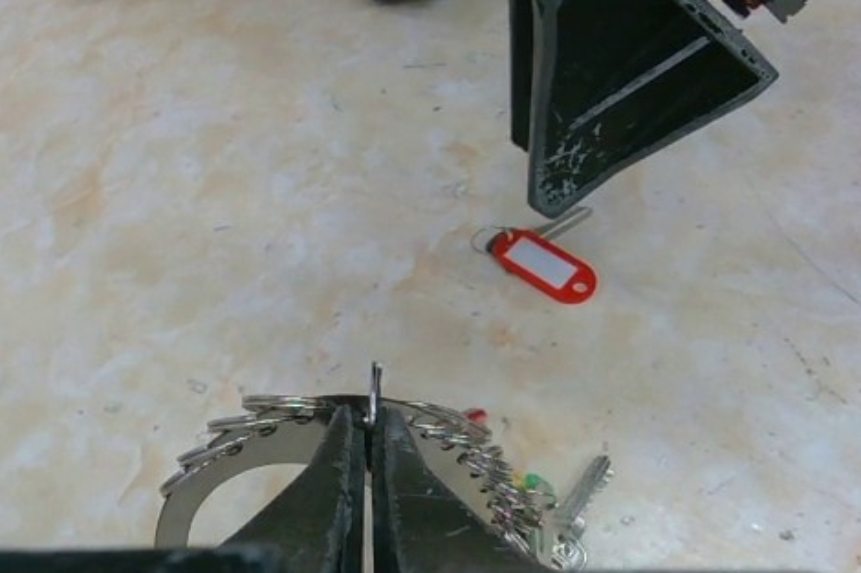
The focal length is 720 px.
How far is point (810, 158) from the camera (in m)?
0.327
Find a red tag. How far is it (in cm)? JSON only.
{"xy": [524, 253], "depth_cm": 31.8}
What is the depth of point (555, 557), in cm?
24.5
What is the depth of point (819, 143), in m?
0.331
